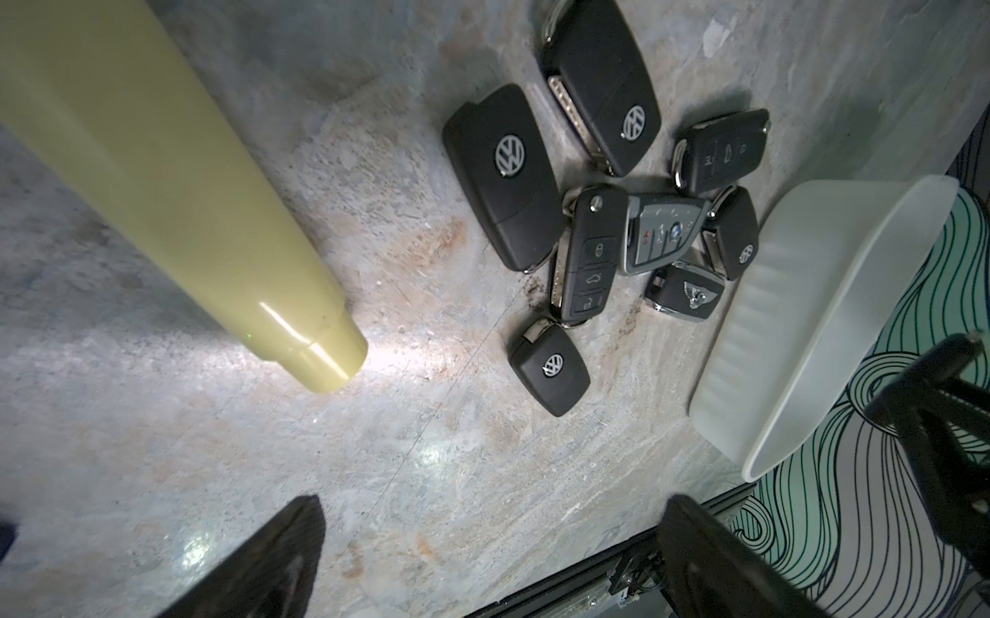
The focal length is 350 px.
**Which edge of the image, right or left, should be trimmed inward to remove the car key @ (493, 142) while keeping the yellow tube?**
right

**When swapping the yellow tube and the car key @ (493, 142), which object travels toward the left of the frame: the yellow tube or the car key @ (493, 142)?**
the car key

